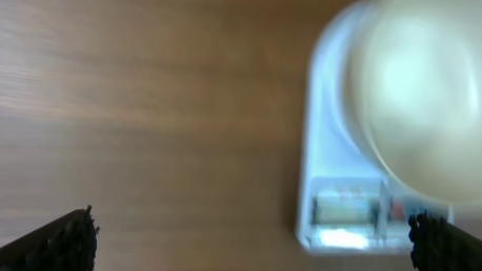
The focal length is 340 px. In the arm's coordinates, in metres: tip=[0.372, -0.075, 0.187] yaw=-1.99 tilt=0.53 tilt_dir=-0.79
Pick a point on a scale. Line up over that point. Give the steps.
Scale: pixel (358, 208)
Spot straight below the gripper: (211, 157)
Offset right in the picture ~ 0.126 m
Offset up in the picture ~ -0.044 m
Picture right, in the arm's axes = (cos(yaw), sin(yaw)) = (cos(-1.99), sin(-1.99)) = (-0.407, -0.913)
Picture up, in the arm's axes = (-sin(yaw), cos(yaw)) = (0.913, -0.407)
Move = offset right * picture right + offset up * picture up = 0.126 * (-0.407, -0.913) + (-0.044) * (0.913, -0.407) = (-0.091, -0.097) m
Target = tip + move = (0.372, -0.075) + (-0.091, -0.097) = (0.281, -0.172) m
Distance to move = sqrt((-0.091)**2 + (-0.097)**2) = 0.133 m
Lined up before moving (within 0.02 m)? 0.133 >= 0.02, so no
